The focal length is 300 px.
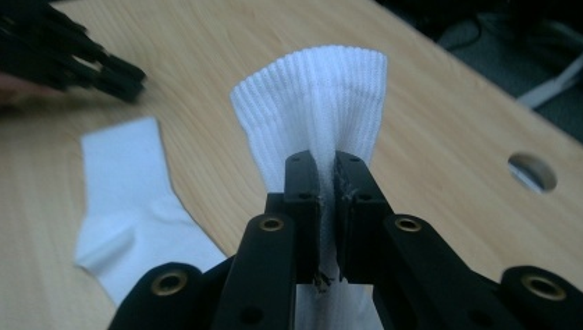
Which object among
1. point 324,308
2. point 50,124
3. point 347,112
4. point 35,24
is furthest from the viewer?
point 50,124

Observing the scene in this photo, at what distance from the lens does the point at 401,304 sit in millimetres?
63

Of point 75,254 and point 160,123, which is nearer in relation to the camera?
point 75,254

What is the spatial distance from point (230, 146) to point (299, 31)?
0.223 metres

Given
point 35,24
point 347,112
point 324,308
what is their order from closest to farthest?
point 324,308 < point 347,112 < point 35,24

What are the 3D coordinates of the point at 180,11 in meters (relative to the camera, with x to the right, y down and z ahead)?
(-0.161, -0.222, 0.435)

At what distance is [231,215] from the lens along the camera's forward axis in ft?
0.882

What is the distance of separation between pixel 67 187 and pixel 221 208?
0.463 ft

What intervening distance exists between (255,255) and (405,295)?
0.030m

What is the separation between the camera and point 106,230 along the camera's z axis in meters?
0.248

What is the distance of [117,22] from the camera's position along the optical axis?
1.346ft

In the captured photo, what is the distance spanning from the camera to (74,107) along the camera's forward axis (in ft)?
1.059

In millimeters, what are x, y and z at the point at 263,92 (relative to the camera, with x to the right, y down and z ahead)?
(-11, -28, 117)

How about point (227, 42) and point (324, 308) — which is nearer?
point (324, 308)

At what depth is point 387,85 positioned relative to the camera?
380 mm

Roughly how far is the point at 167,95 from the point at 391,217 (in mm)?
329

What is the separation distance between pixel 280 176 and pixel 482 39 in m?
1.824

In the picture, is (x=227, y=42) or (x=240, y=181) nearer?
(x=240, y=181)

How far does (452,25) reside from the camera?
5.052 feet

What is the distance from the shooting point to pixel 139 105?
33.1cm

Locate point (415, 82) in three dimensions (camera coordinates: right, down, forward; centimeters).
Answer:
(15.9, -10.6, 38.8)

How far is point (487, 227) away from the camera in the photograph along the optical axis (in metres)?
0.282

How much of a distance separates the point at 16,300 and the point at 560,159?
1.721 feet
